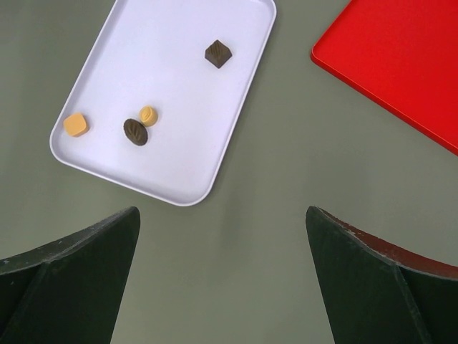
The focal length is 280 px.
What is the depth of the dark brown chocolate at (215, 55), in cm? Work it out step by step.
Physical span ≈ 2.7 cm
Edges: (210, 61), (226, 46)
Apparent span = √((226 - 210)² + (61 - 46)²) = 22 px
Depth = focal length · physical span / apparent span = 280 · 2.7 / 22 = 34.4 cm
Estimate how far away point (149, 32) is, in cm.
38.8
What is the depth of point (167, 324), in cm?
31.5
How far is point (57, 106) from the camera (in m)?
0.38
